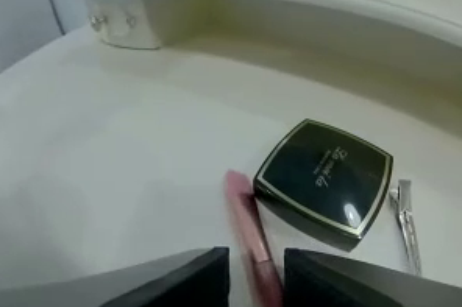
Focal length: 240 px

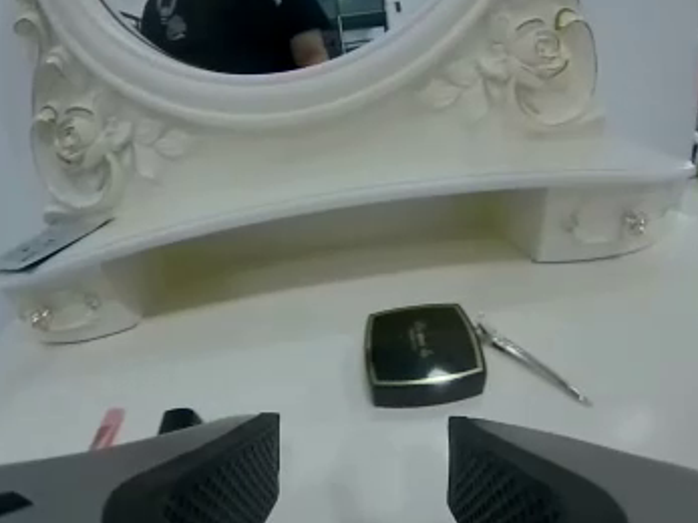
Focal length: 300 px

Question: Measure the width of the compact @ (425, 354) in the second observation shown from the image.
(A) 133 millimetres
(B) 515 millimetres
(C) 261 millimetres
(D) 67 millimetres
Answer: D

